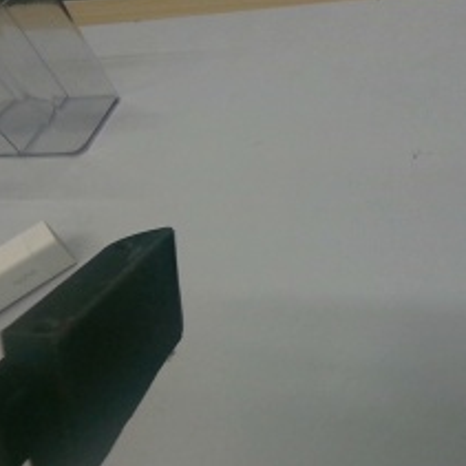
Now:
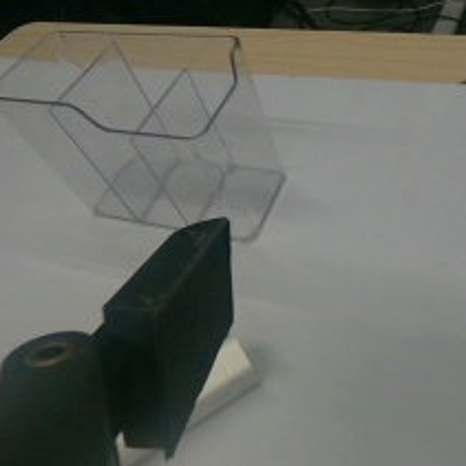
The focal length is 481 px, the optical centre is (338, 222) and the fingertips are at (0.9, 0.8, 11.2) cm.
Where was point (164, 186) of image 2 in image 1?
out of view
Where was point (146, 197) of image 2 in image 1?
out of view
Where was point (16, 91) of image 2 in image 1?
out of view
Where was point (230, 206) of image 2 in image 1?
[60, 130]
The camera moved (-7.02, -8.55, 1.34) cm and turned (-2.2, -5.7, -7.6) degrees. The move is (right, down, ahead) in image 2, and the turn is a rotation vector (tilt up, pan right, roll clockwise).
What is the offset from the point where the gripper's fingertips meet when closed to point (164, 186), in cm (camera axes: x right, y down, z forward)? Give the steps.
Match in image 1: out of view, so can't triangulate
Depth by eye ≈ 27.9 cm
Right of the camera = (x - centre x) × depth / focal length = (164 - 338) × 27.9 / 481 = -10.1 cm
Down from the camera = (y - centre y) × depth / focal length = (186 - 222) × 27.9 / 481 = -2.1 cm
Offset = (right, down, depth) - fingertips = (-10.1, -2.1, 27.9) - (0.9, 0.8, 11.2) = (-11.0, -2.9, 16.7) cm
Between the fingers? no
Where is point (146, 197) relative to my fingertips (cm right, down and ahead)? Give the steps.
Match in image 1: out of view, so can't triangulate
Depth by eye ≈ 29.4 cm
Right of the camera = (x - centre x) × depth / focal length = (146 - 338) × 29.4 / 481 = -11.7 cm
Down from the camera = (y - centre y) × depth / focal length = (197 - 222) × 29.4 / 481 = -1.5 cm
Offset = (right, down, depth) - fingertips = (-11.7, -1.5, 29.4) - (0.9, 0.8, 11.2) = (-12.6, -2.3, 18.2) cm
Between the fingers? no
